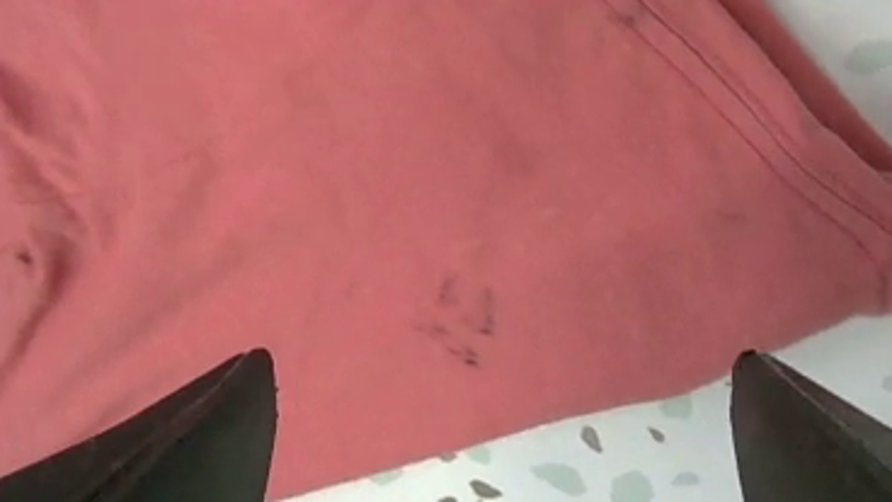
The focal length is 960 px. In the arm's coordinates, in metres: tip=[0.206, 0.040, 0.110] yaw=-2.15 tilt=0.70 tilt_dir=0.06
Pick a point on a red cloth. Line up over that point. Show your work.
Red cloth: pixel (190, 10)
Where the gripper would land: (690, 208)
Error right in the image ~ -0.154 m
Error up in the image ~ 0.042 m
Image right, in the arm's axes = (cos(yaw), sin(yaw)) = (cos(-2.15), sin(-2.15)) = (-0.547, -0.837)
Image up, in the arm's axes = (-sin(yaw), cos(yaw)) = (0.837, -0.547)
Move = error right * image right + error up * image up = -0.154 * (-0.547, -0.837) + 0.042 * (0.837, -0.547) = (0.119, 0.106) m
Target = tip + move = (0.206, 0.040) + (0.119, 0.106) = (0.325, 0.146) m
Distance to move = sqrt(0.119**2 + 0.106**2) = 0.159 m
Lined up before moving (within 0.02 m)? 0.159 >= 0.02, so no
